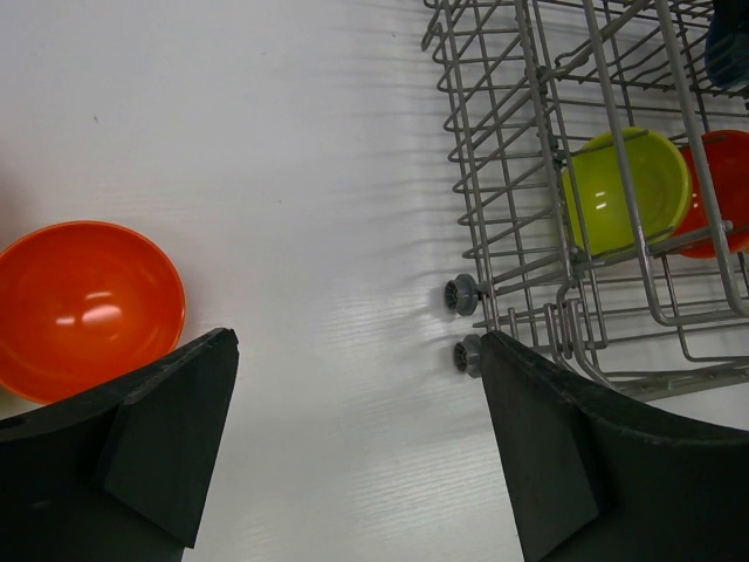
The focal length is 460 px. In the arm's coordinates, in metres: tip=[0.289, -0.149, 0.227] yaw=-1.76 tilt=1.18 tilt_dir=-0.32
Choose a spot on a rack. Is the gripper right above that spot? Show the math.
Rack: pixel (544, 75)
Where the gripper would land: (288, 383)
Error right in the image ~ 0.136 m
Error up in the image ~ 0.183 m
Image right, in the arm's axes = (cos(yaw), sin(yaw)) = (cos(-1.76), sin(-1.76)) = (-0.188, -0.982)
Image up, in the arm's axes = (-sin(yaw), cos(yaw)) = (0.982, -0.188)
Move = error right * image right + error up * image up = 0.136 * (-0.188, -0.982) + 0.183 * (0.982, -0.188) = (0.154, -0.168) m
Target = tip + move = (0.289, -0.149) + (0.154, -0.168) = (0.443, -0.317) m
Distance to move = sqrt(0.154**2 + (-0.168)**2) = 0.228 m
Lined up (within 0.02 m)? 0.228 >= 0.02, so no
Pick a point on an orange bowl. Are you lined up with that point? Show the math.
Orange bowl: pixel (91, 297)
Where the gripper would land: (288, 383)
Error right in the image ~ -0.136 m
Error up in the image ~ 0.053 m
Image right, in the arm's axes = (cos(yaw), sin(yaw)) = (cos(-1.76), sin(-1.76)) = (-0.188, -0.982)
Image up, in the arm's axes = (-sin(yaw), cos(yaw)) = (0.982, -0.188)
Move = error right * image right + error up * image up = -0.136 * (-0.188, -0.982) + 0.053 * (0.982, -0.188) = (0.078, 0.124) m
Target = tip + move = (0.289, -0.149) + (0.078, 0.124) = (0.367, -0.025) m
Distance to move = sqrt(0.078**2 + 0.124**2) = 0.146 m
Lined up (within 0.02 m)? 0.146 >= 0.02, so no
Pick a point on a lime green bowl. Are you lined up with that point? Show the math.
Lime green bowl: pixel (661, 176)
Where the gripper would land: (288, 383)
Error right in the image ~ 0.277 m
Error up in the image ~ 0.158 m
Image right, in the arm's axes = (cos(yaw), sin(yaw)) = (cos(-1.76), sin(-1.76)) = (-0.188, -0.982)
Image up, in the arm's axes = (-sin(yaw), cos(yaw)) = (0.982, -0.188)
Move = error right * image right + error up * image up = 0.277 * (-0.188, -0.982) + 0.158 * (0.982, -0.188) = (0.103, -0.302) m
Target = tip + move = (0.289, -0.149) + (0.103, -0.302) = (0.392, -0.451) m
Distance to move = sqrt(0.103**2 + (-0.302)**2) = 0.319 m
Lined up (within 0.02 m)? 0.319 >= 0.02, so no
